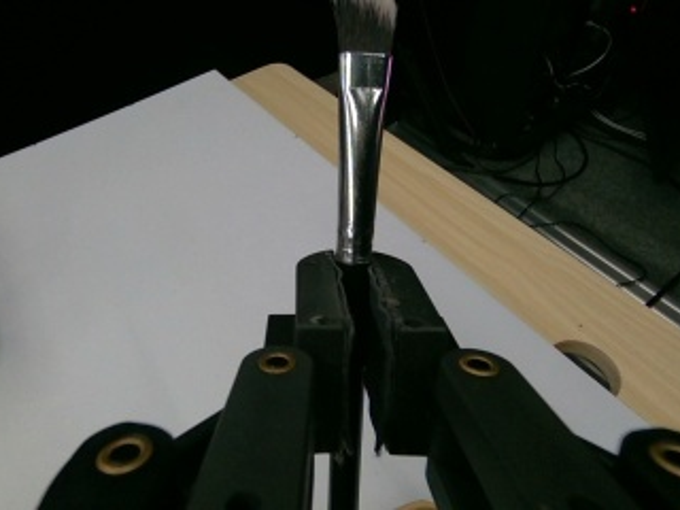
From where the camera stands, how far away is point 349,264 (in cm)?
9.9

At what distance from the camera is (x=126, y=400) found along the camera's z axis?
31.9 centimetres

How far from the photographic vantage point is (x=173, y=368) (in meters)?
0.333

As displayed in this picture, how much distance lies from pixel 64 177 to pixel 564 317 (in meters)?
0.511

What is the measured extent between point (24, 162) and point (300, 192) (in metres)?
0.336

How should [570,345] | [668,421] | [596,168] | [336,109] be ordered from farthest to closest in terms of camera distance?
[596,168] → [336,109] → [570,345] → [668,421]

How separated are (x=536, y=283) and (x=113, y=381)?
1.134ft

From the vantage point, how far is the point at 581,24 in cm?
136.0

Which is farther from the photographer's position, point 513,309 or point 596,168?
point 596,168

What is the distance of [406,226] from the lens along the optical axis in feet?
1.366

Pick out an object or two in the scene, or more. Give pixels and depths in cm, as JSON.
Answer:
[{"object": "brush", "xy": [360, 128], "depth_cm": 9.2}]

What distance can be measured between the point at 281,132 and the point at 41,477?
38.5 centimetres

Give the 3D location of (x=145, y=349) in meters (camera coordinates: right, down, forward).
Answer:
(-0.150, 0.073, 0.345)

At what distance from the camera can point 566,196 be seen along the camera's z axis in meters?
1.453

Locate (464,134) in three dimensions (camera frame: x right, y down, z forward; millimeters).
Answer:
(394, -384, 1512)

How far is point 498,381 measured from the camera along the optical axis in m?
0.067

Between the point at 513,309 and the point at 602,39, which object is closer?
the point at 513,309

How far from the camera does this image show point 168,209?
17.52 inches
